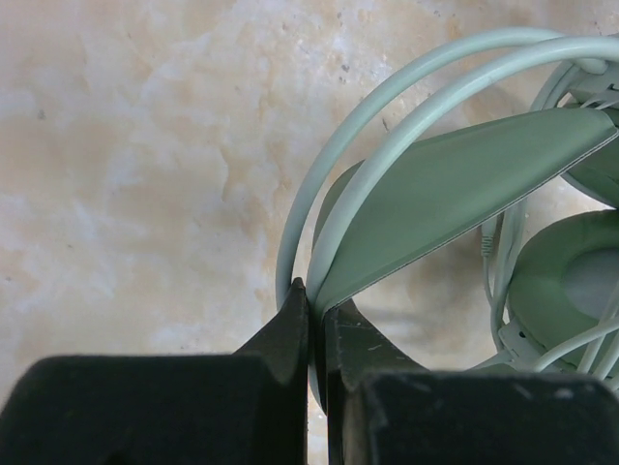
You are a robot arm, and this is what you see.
Prompt: Estimate the distance from the camera to the spot at pixel x=224, y=342.
Response: about 235 millimetres

Prompt: Looking at this photo, what's the depth of the spot at pixel x=509, y=191?
Response: about 117 millimetres

Prompt: Give the 3D distance separating the spot at pixel x=37, y=195 and the spot at pixel x=138, y=64.
Response: about 81 millimetres

Prompt: how far is the spot at pixel x=224, y=342 from the spot at pixel x=174, y=224 in real life
Response: about 71 millimetres

Prompt: I need to know which of the spot at pixel x=406, y=274 and the spot at pixel x=172, y=168 is farther from the camera.
Response: the spot at pixel x=406, y=274

Prompt: Measure the straight-line distance from the spot at pixel x=509, y=191 to the spot at pixel x=406, y=274.
Response: about 146 millimetres

